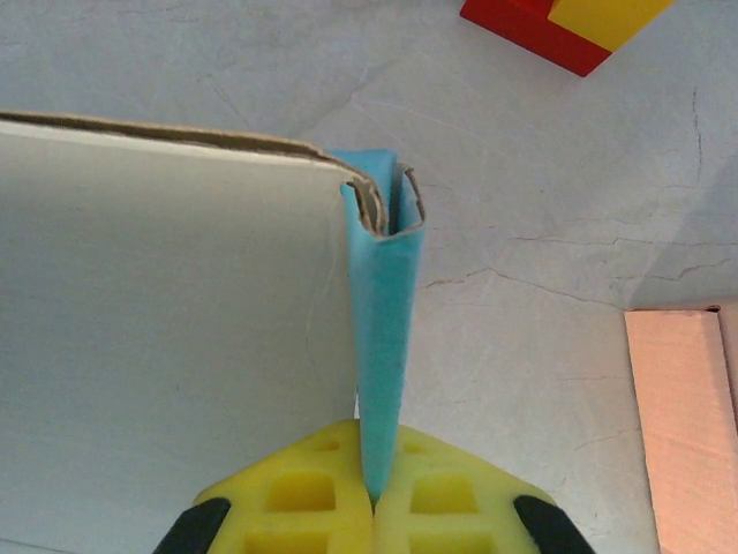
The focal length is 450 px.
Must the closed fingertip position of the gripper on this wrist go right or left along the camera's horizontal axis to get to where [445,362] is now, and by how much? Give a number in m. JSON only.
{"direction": "right", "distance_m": 0.031}

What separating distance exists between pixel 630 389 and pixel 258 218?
0.17m

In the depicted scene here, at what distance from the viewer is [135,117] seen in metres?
0.17

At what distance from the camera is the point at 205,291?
15.4 cm

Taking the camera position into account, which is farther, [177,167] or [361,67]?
[361,67]

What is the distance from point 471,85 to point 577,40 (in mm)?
46

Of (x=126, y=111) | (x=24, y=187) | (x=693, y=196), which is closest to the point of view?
(x=24, y=187)

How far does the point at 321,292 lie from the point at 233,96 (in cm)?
8.8

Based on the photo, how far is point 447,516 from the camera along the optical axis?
0.06 m

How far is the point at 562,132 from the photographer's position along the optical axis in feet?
0.65

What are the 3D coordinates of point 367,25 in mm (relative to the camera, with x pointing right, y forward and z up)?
(2, 190, 107)

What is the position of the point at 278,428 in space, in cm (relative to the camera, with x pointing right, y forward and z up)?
(-3.0, 16.1, -5.3)

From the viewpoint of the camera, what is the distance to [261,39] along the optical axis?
0.599ft

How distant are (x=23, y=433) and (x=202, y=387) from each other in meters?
0.06

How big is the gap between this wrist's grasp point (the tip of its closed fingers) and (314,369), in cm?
7.0

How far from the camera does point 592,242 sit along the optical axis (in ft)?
0.64

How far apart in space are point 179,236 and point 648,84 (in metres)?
0.22

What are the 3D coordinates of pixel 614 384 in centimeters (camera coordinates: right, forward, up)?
(10.6, 19.1, -4.5)

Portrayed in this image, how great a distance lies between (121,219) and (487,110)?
0.15m

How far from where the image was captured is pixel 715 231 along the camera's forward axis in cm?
20.6

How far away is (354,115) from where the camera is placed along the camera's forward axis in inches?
7.29

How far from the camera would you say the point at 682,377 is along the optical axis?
16.5 centimetres

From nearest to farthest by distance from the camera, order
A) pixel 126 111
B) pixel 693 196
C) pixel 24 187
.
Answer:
pixel 24 187 < pixel 126 111 < pixel 693 196

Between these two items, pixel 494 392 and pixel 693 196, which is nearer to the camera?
pixel 494 392

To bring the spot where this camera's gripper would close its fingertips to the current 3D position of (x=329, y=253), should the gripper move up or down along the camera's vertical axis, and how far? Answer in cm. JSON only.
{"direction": "up", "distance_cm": 4.4}

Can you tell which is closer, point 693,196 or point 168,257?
point 168,257

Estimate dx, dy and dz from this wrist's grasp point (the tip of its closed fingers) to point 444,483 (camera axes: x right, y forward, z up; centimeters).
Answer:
(1.1, -2.2, 0.3)
